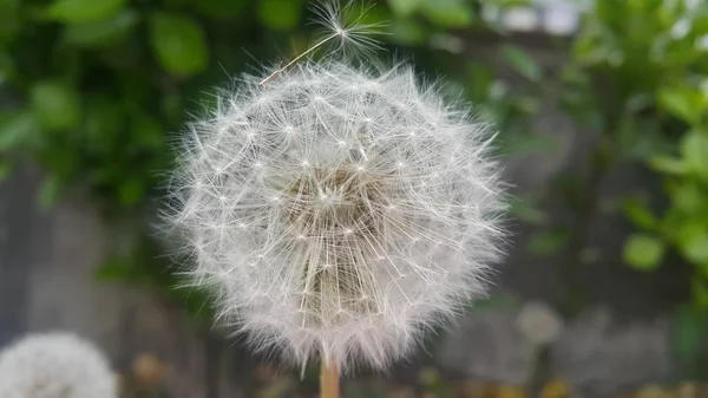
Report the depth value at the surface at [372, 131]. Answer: ~141 mm
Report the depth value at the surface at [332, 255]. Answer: ~138 mm
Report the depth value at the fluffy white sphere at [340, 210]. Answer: ~138 mm
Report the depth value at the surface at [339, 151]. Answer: ~138 mm
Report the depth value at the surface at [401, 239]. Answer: ~142 mm
